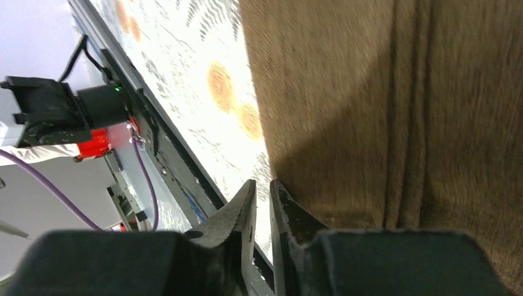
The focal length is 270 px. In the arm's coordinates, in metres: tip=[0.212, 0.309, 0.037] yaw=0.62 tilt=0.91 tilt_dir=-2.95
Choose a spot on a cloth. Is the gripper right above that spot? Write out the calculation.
Cloth: at (387, 76)
Spot straight below the gripper: (282, 173)
Error right in the image ≈ 0.047 m
Error up in the image ≈ 0.066 m
Image right, in the arm's axes = (cos(yaw), sin(yaw)) = (cos(0.62), sin(0.62)) = (0.814, 0.581)
Image up, in the arm's axes = (-sin(yaw), cos(yaw)) = (-0.581, 0.814)
Move = error right × image right + error up × image up = 0.047 × (0.814, 0.581) + 0.066 × (-0.581, 0.814) = (0.000, 0.081) m
Target = tip + move = (0.212, 0.309) + (0.000, 0.081) = (0.212, 0.390) m
Length of the move = √(0.000² + 0.081²) = 0.081 m
Lined up (within 0.02 m)? 0.081 ≥ 0.02, so no
